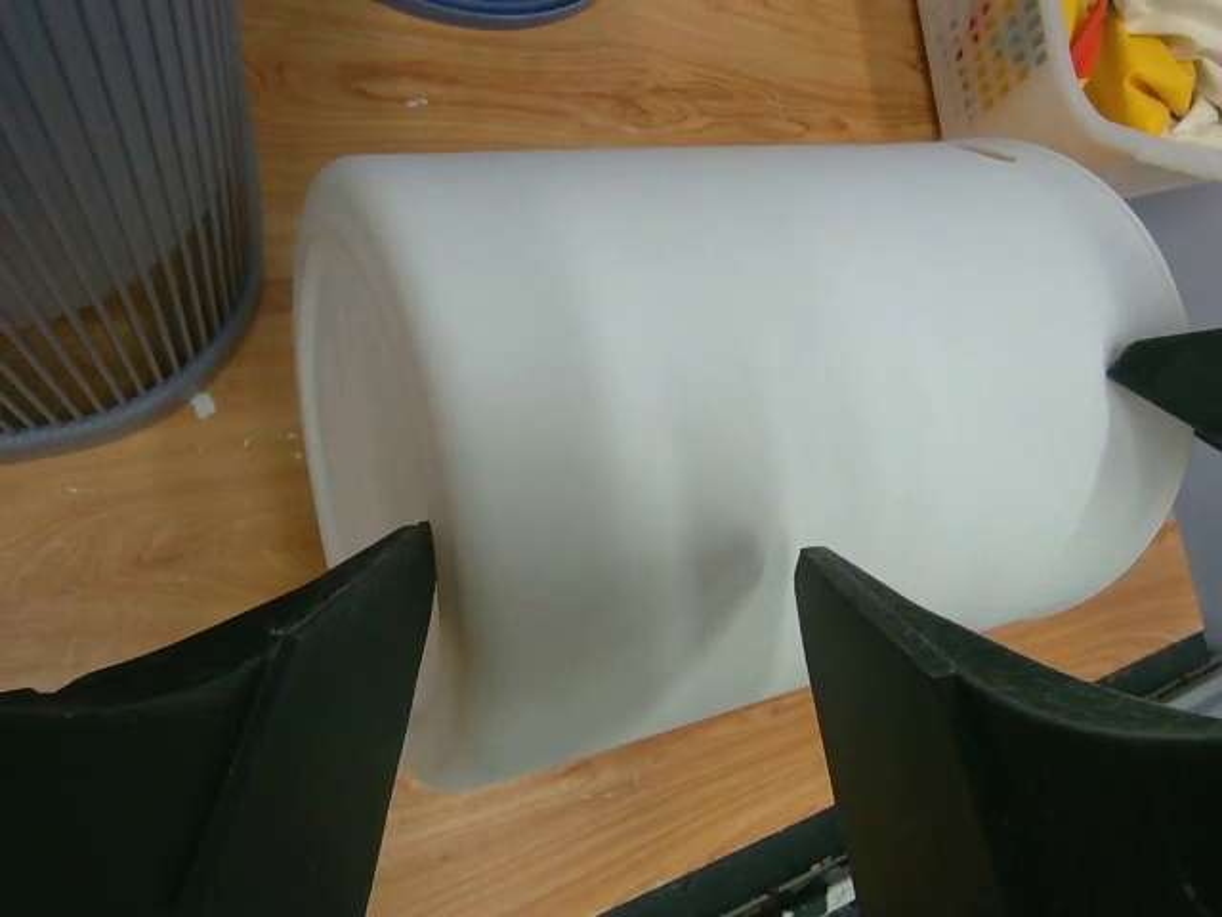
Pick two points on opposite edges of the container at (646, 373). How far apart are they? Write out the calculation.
Physical size ~ 13.6 cm
Edges: (727, 149), (763, 698)
Size in pixels = sqrt((763 - 727)**2 + (698 - 149)**2) = 550 px
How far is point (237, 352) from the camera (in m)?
0.27
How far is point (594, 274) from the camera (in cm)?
14.9
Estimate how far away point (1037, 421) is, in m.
0.20
